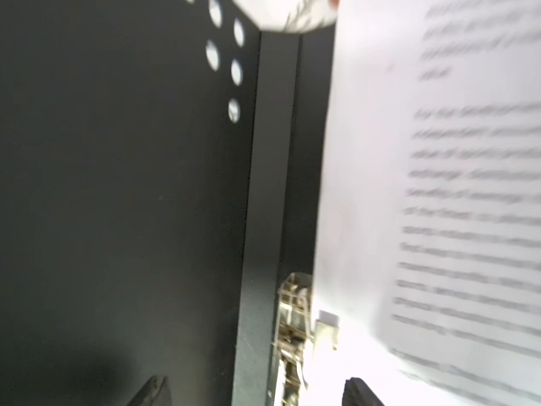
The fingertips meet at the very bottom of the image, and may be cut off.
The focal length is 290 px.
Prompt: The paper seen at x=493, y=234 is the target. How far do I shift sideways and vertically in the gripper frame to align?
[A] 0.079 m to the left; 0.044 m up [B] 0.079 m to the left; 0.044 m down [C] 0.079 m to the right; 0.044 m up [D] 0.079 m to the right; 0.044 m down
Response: [C]

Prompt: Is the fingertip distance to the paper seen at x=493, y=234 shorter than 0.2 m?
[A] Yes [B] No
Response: [A]

